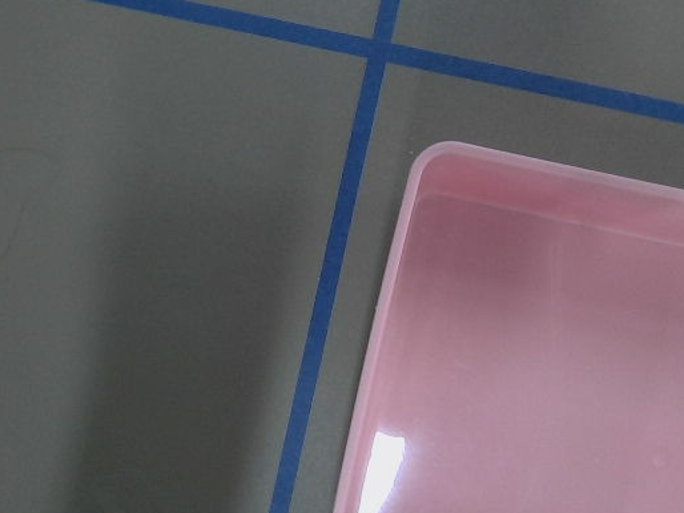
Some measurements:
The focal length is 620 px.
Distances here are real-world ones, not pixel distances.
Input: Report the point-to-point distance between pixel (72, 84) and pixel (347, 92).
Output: They're about 14.5 cm apart.
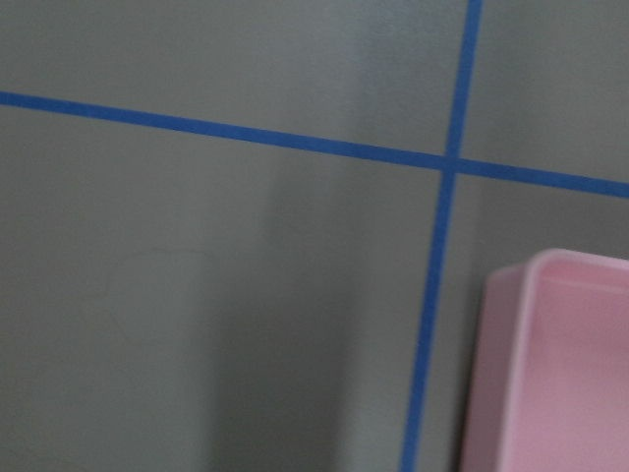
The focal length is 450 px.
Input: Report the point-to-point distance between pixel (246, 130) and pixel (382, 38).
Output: They're about 11.6 cm apart.
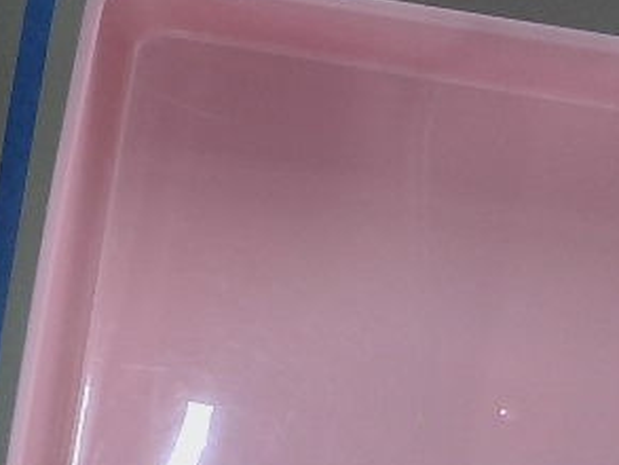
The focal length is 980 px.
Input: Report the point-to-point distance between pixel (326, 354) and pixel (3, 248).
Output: They're about 11.8 cm apart.
